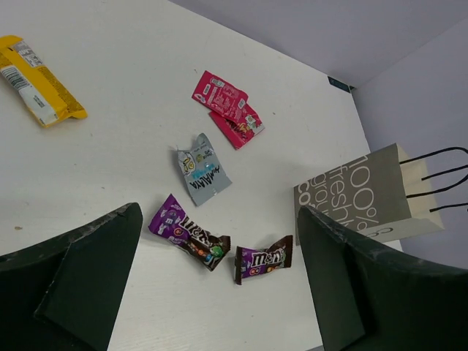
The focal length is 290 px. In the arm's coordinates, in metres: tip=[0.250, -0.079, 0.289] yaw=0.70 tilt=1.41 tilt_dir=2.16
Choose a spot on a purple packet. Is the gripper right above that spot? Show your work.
Purple packet: pixel (171, 223)
Spot straight below the gripper: (99, 277)
Offset right in the picture ≈ 0.074 m
Offset up in the picture ≈ 0.075 m
Picture right, in the arm's axes = (cos(yaw), sin(yaw)) = (cos(0.70), sin(0.70)) = (0.765, 0.644)
Picture up, in the arm's axes = (-sin(yaw), cos(yaw)) = (-0.644, 0.765)
Move = offset right × picture right + offset up × picture up = 0.074 × (0.765, 0.644) + 0.075 × (-0.644, 0.765) = (0.008, 0.105) m
New position = tip + move = (0.250, -0.079) + (0.008, 0.105) = (0.258, 0.026) m
Distance to move = √(0.008² + 0.105²) = 0.105 m
Lined up (within 0.02 m)? 0.105 ≥ 0.02, so no
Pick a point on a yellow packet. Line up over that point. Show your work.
Yellow packet: pixel (47, 99)
Spot straight below the gripper: (99, 277)
Offset right in the picture ≈ -0.113 m
Offset up in the picture ≈ 0.209 m
Picture right, in the arm's axes = (cos(yaw), sin(yaw)) = (cos(0.70), sin(0.70)) = (0.765, 0.644)
Picture up, in the arm's axes = (-sin(yaw), cos(yaw)) = (-0.644, 0.765)
Move = offset right × picture right + offset up × picture up = -0.113 × (0.765, 0.644) + 0.209 × (-0.644, 0.765) = (-0.221, 0.087) m
New position = tip + move = (0.250, -0.079) + (-0.221, 0.087) = (0.029, 0.008) m
Distance to move = √((-0.221)² + 0.087²) = 0.238 m
Lined up before the move (within 0.02 m)? 0.238 ≥ 0.02, so no
